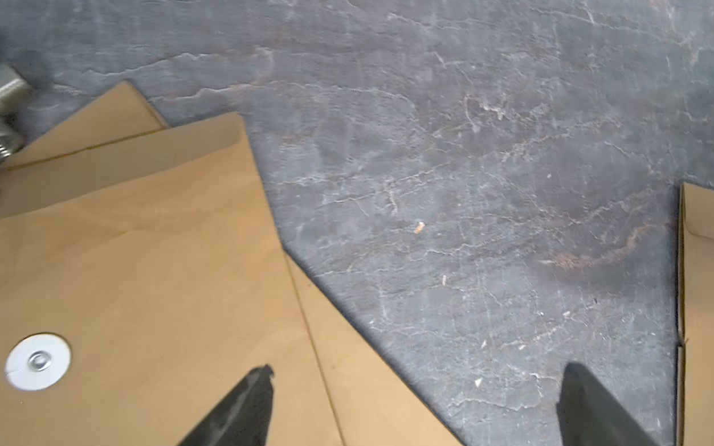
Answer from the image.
Operator: depth from camera for the spot at (401,174)
(1) 0.151 meters
(2) 0.266 meters
Robot: 2
Operator: So how far away from us is the spot at (272,426) in this picture?
(1) 0.158 meters
(2) 0.244 meters
Robot: 2
Operator: What depth does the camera see the spot at (413,8) at?
(1) 0.095 meters
(2) 0.159 meters
(3) 0.268 meters
Robot: 3
Operator: Work out how far the spot at (258,91) is from the camera's viewpoint.
(1) 0.539 meters
(2) 1.176 meters
(3) 0.247 meters
Robot: 3
Operator: Guess how far the spot at (379,285) is from the lens.
(1) 0.185 meters
(2) 0.372 meters
(3) 0.262 meters
Robot: 3
Operator: The spot at (675,62) is less than 0.1 meters from camera, true?
(1) No
(2) Yes
Robot: 1
Operator: the depth at the spot at (445,104)?
(1) 0.553 meters
(2) 0.135 meters
(3) 0.066 meters
(4) 0.273 meters
Robot: 4
Operator: how far is the spot at (445,104) from the spot at (413,8) in real life
(1) 0.122 meters
(2) 0.210 meters
(3) 0.041 meters
(4) 0.071 meters
Robot: 4
